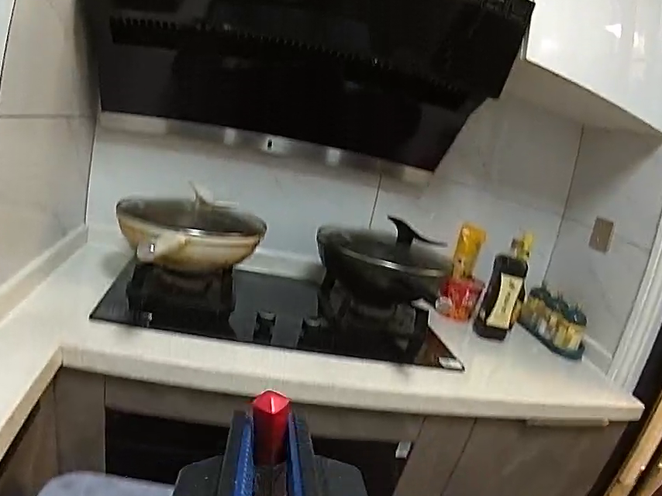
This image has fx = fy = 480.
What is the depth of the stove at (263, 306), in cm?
106.3
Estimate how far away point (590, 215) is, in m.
1.200
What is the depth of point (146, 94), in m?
1.055
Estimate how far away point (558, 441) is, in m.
0.920
